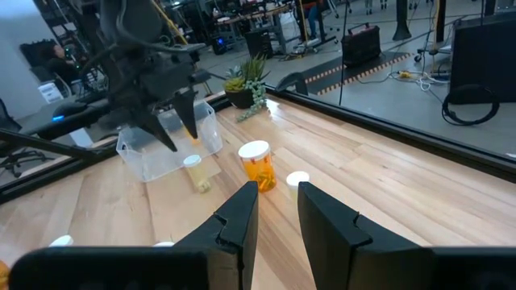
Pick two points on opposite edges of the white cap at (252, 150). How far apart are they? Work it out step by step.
Real span ≈ 4.7 cm
Endpoints: (238, 153), (270, 148)
Span in pixels = √((270 - 238)² + (153 - 148)²) = 32 px
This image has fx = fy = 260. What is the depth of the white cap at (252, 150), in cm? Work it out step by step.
Depth = focal length × real span / span in pixels = 260 × 4.7 / 32 = 38.2 cm
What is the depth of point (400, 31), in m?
3.686
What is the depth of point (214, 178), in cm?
46.7
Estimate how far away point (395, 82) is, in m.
2.739
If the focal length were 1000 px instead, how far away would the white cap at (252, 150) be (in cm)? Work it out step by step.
Depth = focal length × real span / span in pixels = 1000 × 4.7 / 32 = 146.9 cm
